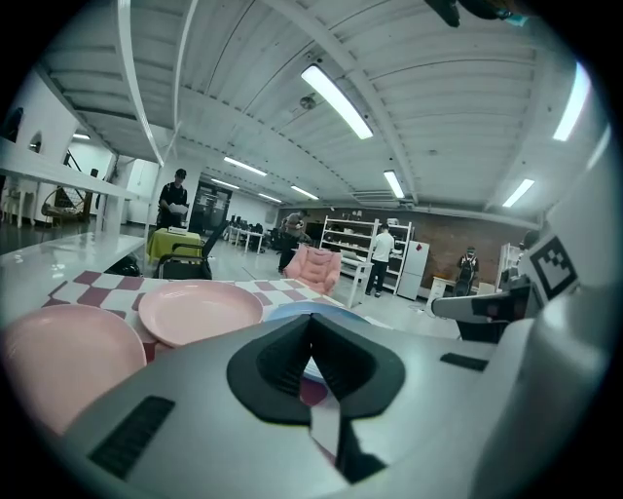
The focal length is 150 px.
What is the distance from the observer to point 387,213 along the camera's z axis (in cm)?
438.3

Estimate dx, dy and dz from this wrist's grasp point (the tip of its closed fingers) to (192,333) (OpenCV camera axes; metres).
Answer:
(-0.218, 0.108, 0.088)

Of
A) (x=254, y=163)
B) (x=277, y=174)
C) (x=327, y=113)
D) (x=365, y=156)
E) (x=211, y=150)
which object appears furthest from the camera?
(x=277, y=174)

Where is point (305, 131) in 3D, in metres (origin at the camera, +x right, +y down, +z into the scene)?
(-0.072, -2.073, 2.296)

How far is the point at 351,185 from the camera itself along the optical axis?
4.322m

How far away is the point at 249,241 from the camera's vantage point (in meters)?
5.380

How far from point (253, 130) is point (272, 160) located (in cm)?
151.0

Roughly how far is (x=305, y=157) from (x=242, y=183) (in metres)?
3.278

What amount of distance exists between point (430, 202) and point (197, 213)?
7681 millimetres

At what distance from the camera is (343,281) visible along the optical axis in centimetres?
383.1

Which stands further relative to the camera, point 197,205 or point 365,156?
point 197,205

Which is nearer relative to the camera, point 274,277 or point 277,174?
point 274,277

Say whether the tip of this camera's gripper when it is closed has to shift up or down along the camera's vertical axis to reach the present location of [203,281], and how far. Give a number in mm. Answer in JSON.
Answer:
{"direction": "down", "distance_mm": 47}

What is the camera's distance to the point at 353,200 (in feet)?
16.796

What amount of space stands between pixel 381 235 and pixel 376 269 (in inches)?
30.53

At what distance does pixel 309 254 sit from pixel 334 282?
0.705 m

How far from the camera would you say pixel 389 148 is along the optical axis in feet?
6.181

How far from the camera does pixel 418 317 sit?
227.2 centimetres

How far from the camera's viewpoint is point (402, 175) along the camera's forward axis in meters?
2.746

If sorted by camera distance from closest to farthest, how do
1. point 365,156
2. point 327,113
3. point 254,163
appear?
point 327,113, point 365,156, point 254,163

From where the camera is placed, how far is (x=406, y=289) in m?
3.330

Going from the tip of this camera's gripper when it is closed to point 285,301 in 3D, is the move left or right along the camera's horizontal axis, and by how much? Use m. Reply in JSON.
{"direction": "left", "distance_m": 0.080}

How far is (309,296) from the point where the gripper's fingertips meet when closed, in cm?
42.0

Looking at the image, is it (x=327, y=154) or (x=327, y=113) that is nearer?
(x=327, y=113)

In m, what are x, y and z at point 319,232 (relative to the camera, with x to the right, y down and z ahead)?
(0.419, -0.468, 5.758)

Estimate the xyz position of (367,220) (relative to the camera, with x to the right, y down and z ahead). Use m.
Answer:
(1.976, -0.798, 4.743)

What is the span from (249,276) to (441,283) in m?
4.478
